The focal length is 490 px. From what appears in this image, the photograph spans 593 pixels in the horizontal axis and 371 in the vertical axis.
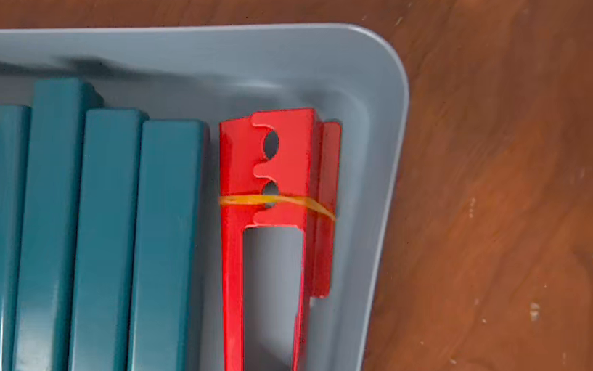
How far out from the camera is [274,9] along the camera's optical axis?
248 millimetres

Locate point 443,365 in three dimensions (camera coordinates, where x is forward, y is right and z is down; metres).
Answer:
(0.225, 0.058, 0.071)

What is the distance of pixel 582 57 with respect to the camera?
0.782 ft

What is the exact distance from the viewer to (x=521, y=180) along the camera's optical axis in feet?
0.765

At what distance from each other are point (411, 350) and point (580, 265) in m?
0.065

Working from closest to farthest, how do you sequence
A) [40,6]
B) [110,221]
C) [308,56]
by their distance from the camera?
1. [110,221]
2. [308,56]
3. [40,6]

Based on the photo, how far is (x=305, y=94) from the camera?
242 mm

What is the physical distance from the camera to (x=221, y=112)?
243 millimetres

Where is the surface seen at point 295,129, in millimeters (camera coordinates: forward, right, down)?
(217, -3, -20)

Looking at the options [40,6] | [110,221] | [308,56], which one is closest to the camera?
[110,221]

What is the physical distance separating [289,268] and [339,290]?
0.023 m

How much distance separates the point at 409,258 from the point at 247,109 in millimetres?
93

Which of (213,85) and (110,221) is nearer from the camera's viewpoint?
(110,221)

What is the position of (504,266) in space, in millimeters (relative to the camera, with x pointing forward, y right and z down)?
(229, 77, 32)

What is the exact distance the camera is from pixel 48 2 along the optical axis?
0.847 feet

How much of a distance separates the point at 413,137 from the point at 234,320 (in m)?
0.103

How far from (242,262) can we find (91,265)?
0.221 ft

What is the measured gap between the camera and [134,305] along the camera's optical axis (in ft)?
0.656

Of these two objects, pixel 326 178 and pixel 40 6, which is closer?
pixel 326 178

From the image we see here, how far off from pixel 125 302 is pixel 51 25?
0.502 ft

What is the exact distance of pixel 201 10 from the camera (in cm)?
25.1

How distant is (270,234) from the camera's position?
234 mm

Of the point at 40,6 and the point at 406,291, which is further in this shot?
the point at 40,6
